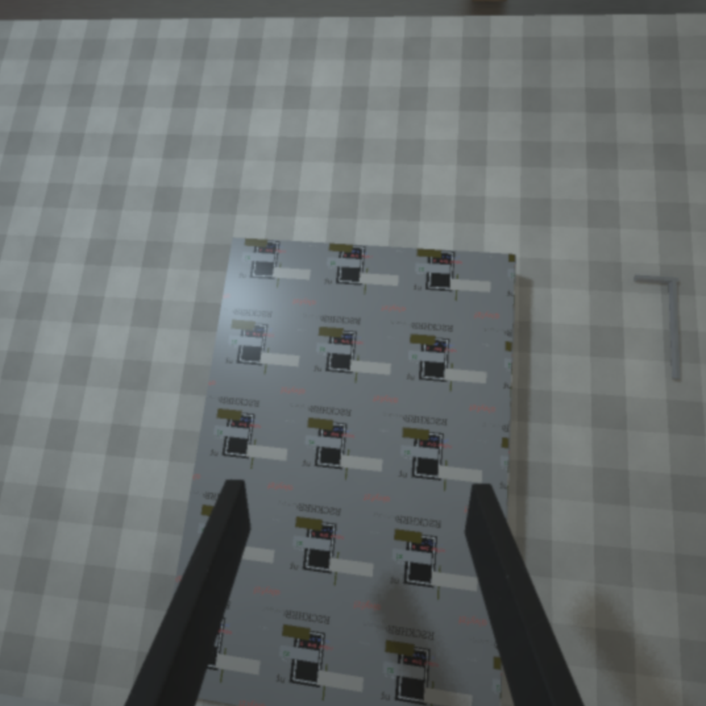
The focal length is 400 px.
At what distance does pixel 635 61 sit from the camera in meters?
0.28

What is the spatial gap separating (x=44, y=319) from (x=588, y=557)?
0.37 meters

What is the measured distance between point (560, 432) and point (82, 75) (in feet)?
1.40

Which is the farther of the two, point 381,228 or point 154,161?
point 154,161

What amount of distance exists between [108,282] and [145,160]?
0.09 metres

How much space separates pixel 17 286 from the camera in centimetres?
28.2

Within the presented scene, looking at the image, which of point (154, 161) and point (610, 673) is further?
point (154, 161)

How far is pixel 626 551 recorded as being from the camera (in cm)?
21.8

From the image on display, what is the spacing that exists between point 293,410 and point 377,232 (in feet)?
0.42

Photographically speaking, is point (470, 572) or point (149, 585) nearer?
point (470, 572)

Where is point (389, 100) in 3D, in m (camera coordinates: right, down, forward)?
(0.026, -0.178, 0.285)

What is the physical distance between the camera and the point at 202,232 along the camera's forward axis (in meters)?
0.28

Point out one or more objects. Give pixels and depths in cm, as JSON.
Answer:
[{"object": "book", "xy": [357, 478], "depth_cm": 21.5}]

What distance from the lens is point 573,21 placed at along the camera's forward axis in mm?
285

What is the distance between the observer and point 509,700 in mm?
209

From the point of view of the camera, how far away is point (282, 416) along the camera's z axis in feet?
0.74

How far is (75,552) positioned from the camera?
0.24 metres

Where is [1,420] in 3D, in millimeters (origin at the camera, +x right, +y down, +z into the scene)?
(-229, 44, 263)
